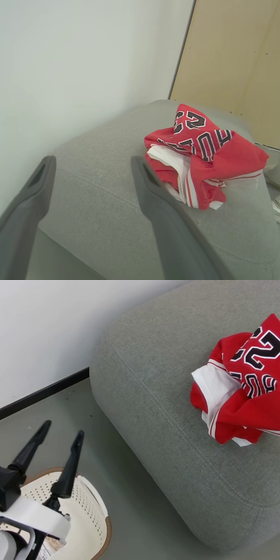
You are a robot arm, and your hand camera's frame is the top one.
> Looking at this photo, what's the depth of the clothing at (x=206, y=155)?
The clothing at (x=206, y=155) sits about 359 mm away.
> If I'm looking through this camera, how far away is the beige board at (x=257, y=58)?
It's about 1194 mm away.
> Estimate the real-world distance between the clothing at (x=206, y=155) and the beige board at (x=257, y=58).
roughly 1113 mm
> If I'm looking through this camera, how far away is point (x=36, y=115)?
Depth: 493 mm.
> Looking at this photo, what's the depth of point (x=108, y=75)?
Depth: 756 mm.
